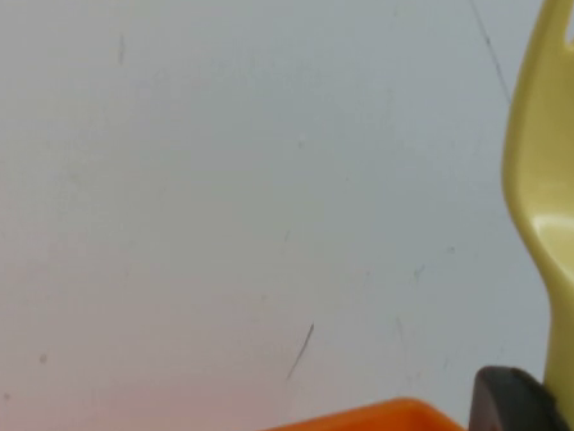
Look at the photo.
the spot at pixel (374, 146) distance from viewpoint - 0.338 m.
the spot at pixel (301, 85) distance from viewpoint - 0.304 m.
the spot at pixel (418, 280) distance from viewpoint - 0.388 m.
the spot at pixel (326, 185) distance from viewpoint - 0.327 m.
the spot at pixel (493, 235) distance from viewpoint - 0.416 m.
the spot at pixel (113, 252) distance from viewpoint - 0.272 m.
